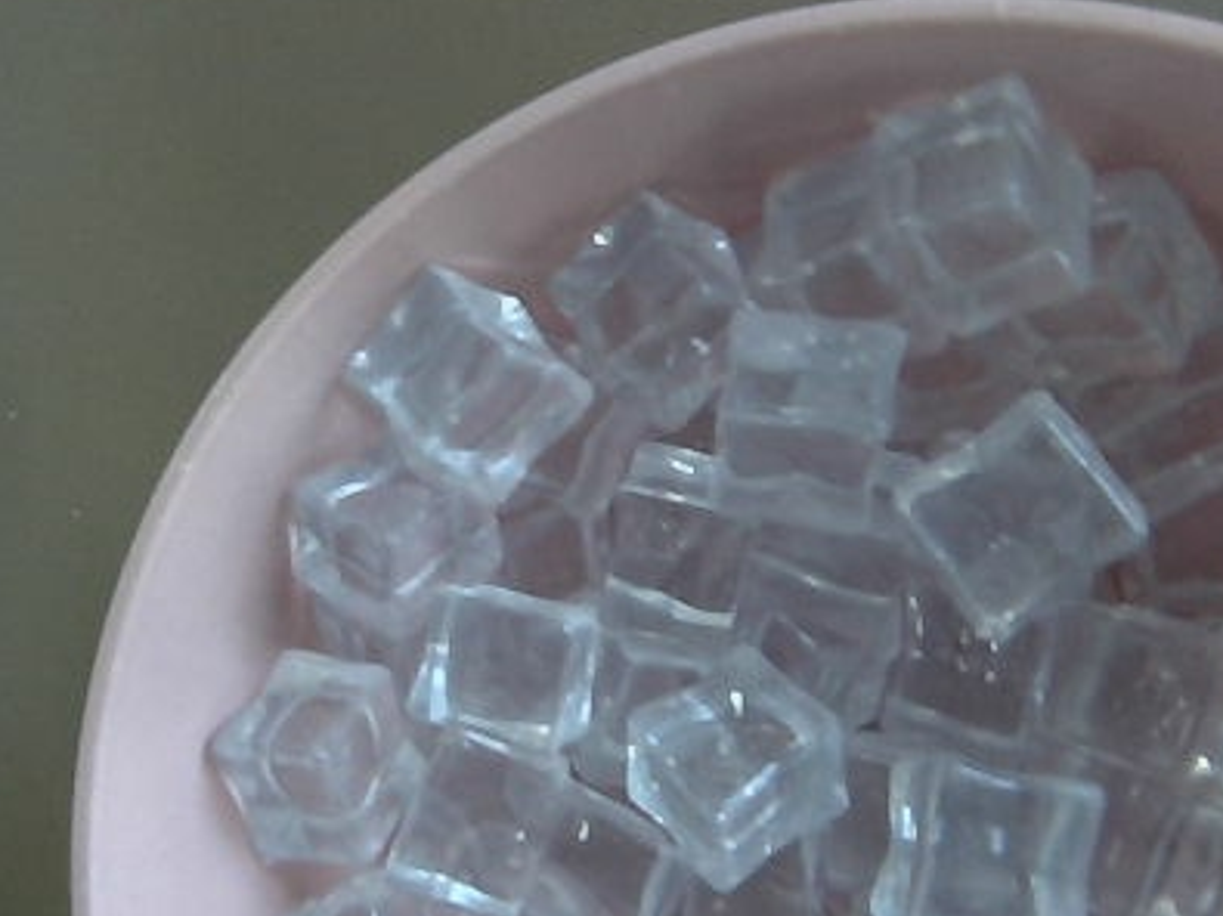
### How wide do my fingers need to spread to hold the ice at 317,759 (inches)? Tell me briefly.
Width-wise, the ice at 317,759 comes in at 1.2 inches.

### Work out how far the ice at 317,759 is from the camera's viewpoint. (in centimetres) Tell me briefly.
Seen from the camera, the ice at 317,759 lies at a depth of 21.4 centimetres.

